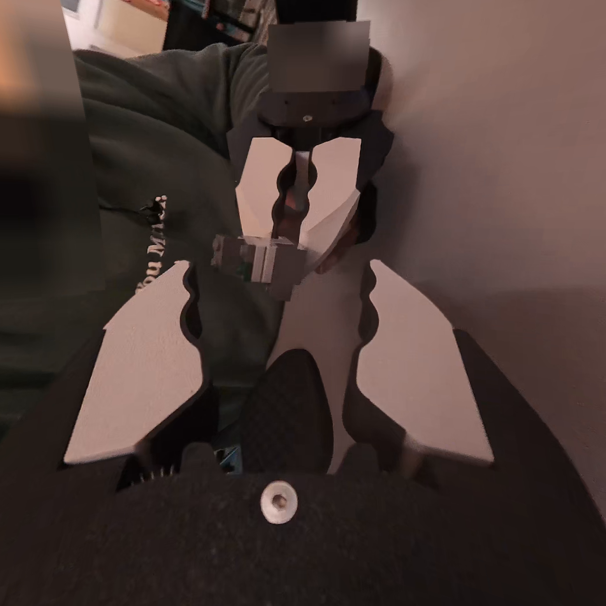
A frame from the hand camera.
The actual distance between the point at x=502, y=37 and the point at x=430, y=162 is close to 7.6 centimetres.
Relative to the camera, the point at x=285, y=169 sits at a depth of 17.1 centimetres.
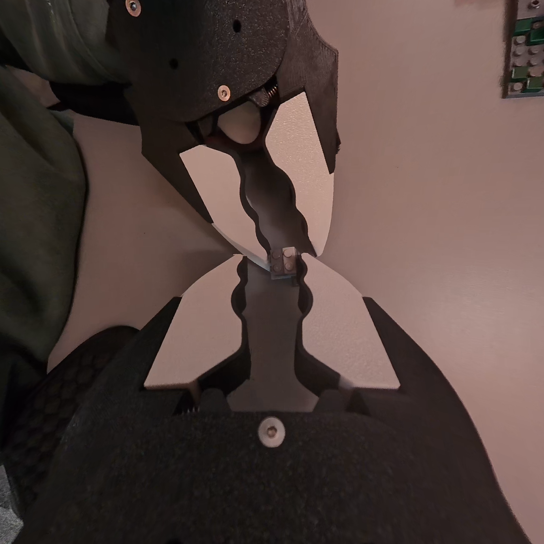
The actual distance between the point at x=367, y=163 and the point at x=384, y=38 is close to 10.0 centimetres.
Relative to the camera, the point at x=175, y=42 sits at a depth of 9.5 centimetres.
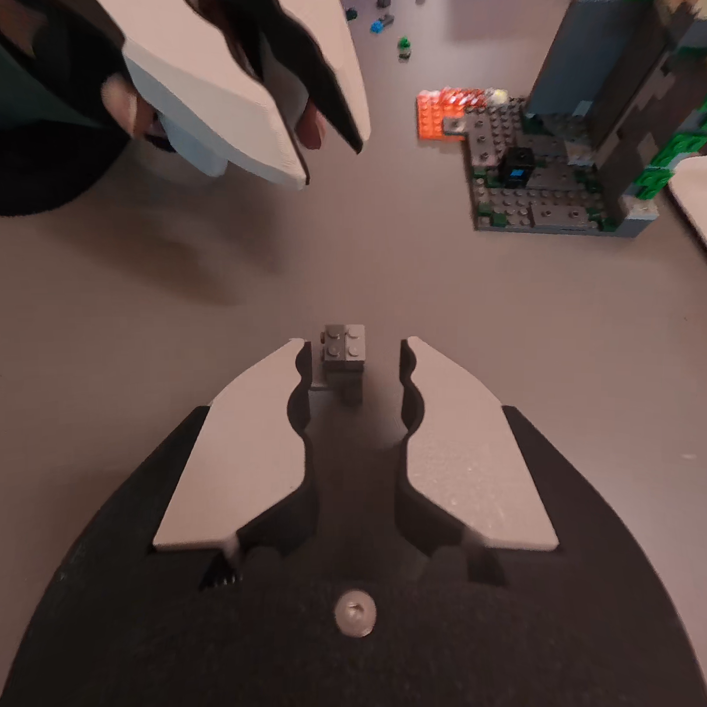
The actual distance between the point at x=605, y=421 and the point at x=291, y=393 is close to 15.3 centimetres.
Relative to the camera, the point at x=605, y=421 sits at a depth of 16.5 centimetres.
